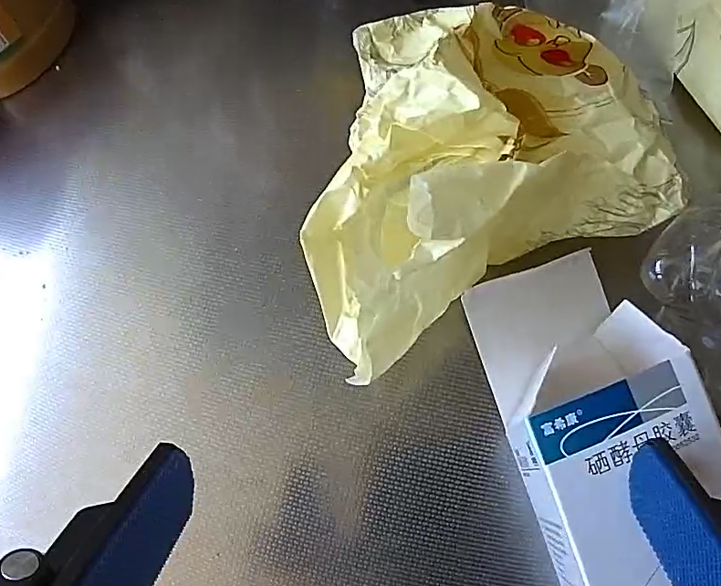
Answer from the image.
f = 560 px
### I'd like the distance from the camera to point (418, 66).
about 12.7 cm

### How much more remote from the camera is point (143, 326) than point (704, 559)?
about 10.7 cm

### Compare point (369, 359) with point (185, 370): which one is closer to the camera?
point (369, 359)

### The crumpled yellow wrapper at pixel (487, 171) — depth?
about 11.5 cm

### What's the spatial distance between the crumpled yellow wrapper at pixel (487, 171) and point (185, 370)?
about 11.0 cm

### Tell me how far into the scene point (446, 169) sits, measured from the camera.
about 11.5 cm

